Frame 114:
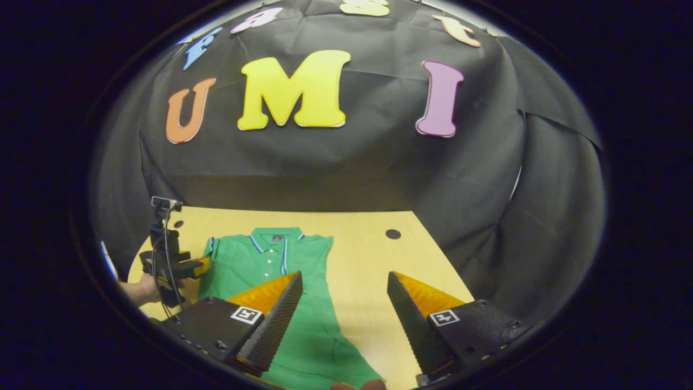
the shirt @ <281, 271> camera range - 378 millimeters
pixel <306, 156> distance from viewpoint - 494 millimeters
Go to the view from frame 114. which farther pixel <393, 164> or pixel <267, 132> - Pixel <393, 164>
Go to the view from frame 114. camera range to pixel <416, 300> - 88 millimeters
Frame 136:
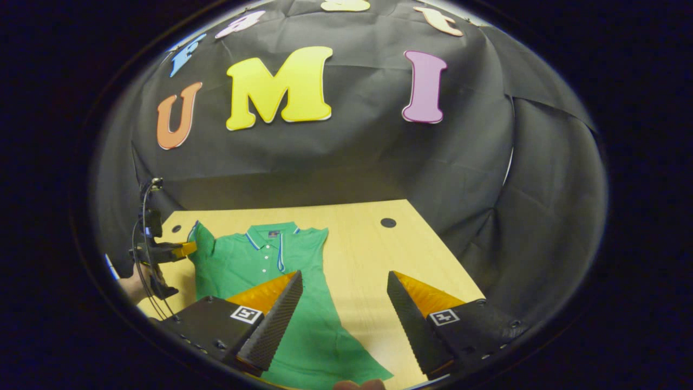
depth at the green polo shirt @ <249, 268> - 358 millimeters
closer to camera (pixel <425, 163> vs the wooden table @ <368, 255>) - The wooden table @ <368, 255>
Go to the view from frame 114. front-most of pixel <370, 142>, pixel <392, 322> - Pixel <392, 322>
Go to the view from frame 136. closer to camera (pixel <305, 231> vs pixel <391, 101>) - Pixel <391, 101>
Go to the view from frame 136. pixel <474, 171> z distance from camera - 538 millimeters
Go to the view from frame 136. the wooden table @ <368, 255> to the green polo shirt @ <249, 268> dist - 322 millimeters
